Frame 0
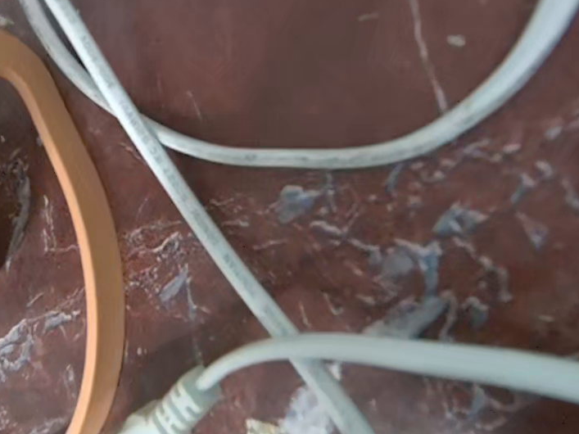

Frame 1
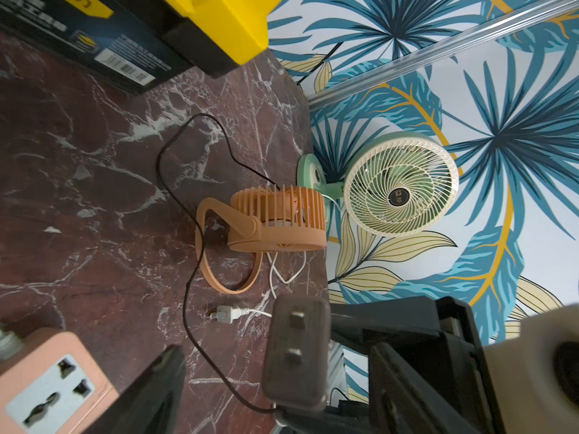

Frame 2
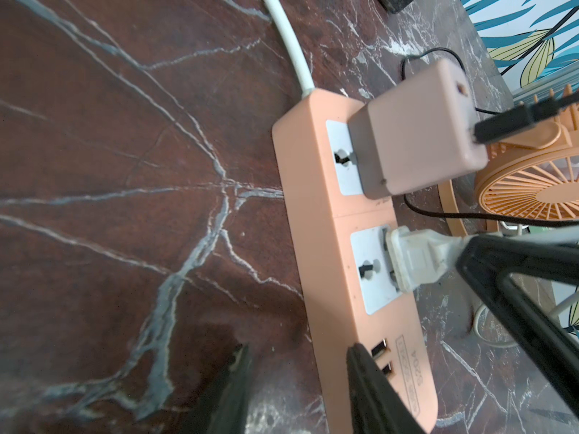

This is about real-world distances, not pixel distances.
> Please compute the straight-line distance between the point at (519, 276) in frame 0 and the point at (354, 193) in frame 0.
about 3.3 centimeters
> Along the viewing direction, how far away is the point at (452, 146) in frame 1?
about 67.0 centimeters
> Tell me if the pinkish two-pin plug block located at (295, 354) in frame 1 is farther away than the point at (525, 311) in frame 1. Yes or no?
no
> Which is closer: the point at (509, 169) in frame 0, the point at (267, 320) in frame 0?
the point at (509, 169) in frame 0
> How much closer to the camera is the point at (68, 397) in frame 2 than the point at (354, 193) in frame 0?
5.1 centimeters
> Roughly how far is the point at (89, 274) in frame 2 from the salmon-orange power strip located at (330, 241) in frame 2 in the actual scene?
about 8.5 centimeters
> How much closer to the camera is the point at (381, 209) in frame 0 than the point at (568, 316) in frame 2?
38.7 centimeters
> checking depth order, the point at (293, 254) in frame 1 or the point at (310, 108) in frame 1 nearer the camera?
the point at (293, 254) in frame 1
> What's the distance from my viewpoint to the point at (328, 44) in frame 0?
about 11.9 centimeters
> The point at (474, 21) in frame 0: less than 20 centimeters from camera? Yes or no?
yes
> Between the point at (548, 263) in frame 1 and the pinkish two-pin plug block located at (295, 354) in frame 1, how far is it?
about 74.2 centimeters
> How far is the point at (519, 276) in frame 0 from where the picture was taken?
about 11.2 centimeters
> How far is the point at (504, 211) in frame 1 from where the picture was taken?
about 61.3 centimeters
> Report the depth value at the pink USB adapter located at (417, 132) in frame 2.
about 9.3 centimeters
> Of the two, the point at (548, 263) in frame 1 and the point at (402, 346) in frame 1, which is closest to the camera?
the point at (402, 346) in frame 1
